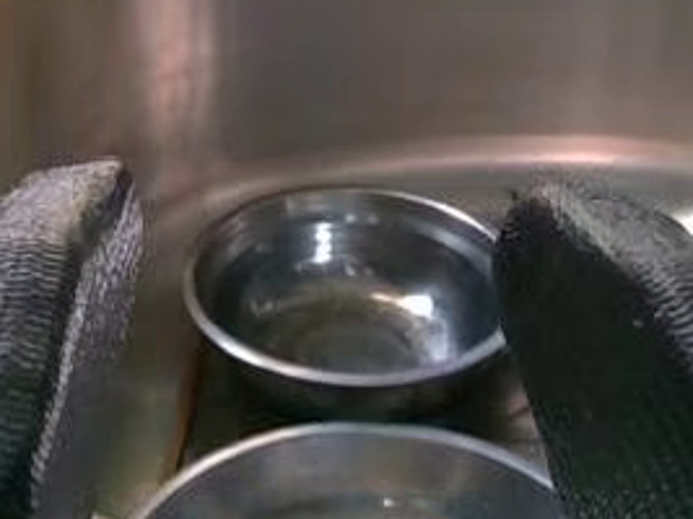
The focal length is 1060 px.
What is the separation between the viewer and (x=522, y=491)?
16.35 inches

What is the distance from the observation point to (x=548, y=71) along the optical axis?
24.05 inches

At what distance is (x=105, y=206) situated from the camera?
0.286ft

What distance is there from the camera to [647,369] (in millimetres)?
75

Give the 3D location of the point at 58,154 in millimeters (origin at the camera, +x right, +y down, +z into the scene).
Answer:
(-122, -44, 438)

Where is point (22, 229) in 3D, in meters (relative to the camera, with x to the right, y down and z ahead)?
(-0.024, -0.002, 0.077)

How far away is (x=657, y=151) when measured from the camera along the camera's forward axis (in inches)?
24.45

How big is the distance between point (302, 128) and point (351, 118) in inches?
1.18

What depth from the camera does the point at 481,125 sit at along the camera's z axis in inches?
24.46

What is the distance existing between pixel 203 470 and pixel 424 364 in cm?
13.9

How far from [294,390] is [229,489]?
2.37 inches

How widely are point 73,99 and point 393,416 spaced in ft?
0.640

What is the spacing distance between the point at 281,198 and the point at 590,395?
0.474 m

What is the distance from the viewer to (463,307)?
523 millimetres

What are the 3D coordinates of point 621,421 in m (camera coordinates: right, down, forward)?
(0.019, 0.011, 0.079)

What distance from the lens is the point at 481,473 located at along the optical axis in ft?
1.386

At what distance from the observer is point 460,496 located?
0.420 metres
